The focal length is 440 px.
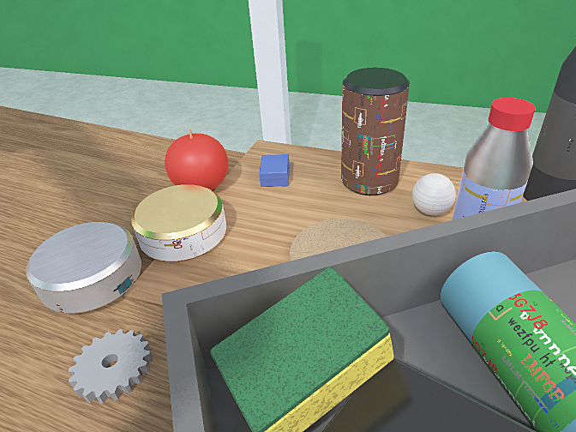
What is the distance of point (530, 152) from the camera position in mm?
322

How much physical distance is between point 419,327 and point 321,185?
0.216 meters

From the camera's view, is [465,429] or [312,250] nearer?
[465,429]

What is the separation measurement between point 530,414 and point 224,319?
195 millimetres

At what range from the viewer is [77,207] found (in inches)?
19.63

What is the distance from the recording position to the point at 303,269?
290 millimetres

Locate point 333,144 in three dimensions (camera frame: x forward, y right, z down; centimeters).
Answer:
(250.8, 26.5, -41.4)

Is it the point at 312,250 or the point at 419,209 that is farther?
the point at 419,209

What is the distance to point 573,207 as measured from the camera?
0.332 meters

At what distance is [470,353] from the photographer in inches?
12.26

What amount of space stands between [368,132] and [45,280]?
310 millimetres

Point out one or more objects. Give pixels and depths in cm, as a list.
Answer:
- can [179,223]: 40.3 cm
- bottle [497,160]: 31.9 cm
- block [274,171]: 49.4 cm

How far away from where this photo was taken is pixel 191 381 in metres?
0.231

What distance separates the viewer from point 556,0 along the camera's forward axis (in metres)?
2.313

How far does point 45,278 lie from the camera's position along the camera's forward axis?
358 millimetres

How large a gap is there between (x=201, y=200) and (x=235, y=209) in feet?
0.170

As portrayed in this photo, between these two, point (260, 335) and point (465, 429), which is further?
point (260, 335)

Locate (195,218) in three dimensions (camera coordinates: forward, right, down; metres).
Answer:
(0.408, -0.084, 0.002)
